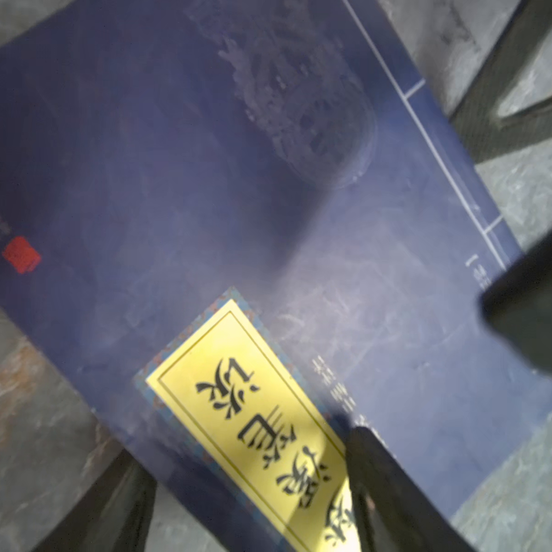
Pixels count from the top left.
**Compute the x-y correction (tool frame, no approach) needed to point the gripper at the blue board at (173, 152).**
Left: 19mm, up: 77mm

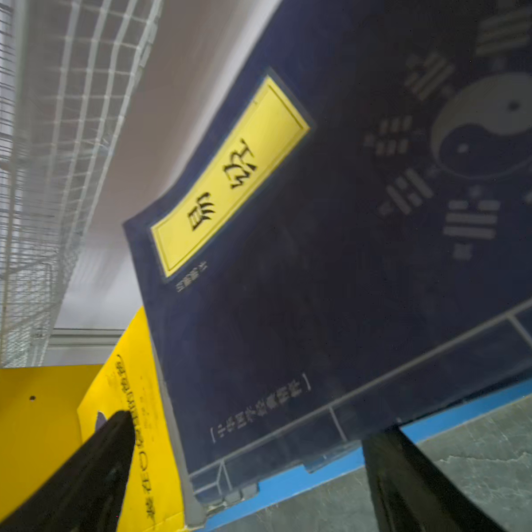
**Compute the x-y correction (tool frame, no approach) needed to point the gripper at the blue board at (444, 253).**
Right: 54mm, up: 52mm

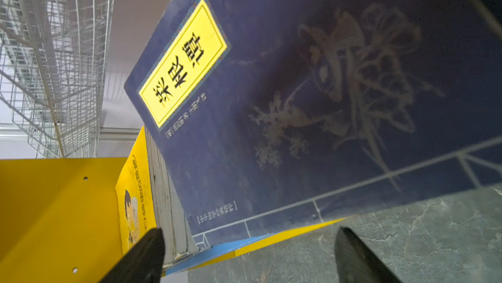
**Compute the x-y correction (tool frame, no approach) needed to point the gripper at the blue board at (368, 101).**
Right: 41mm, up: 54mm

